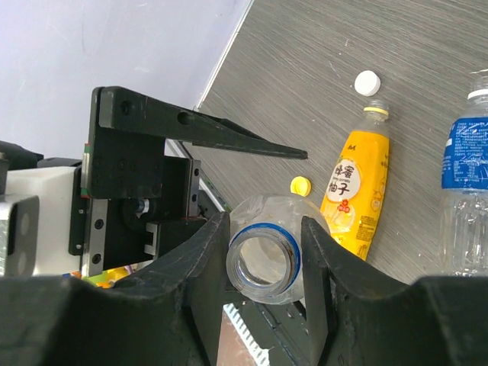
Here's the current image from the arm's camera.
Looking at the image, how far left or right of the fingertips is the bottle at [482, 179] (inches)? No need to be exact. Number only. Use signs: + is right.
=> 8
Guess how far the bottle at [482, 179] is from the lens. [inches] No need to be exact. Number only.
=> 12
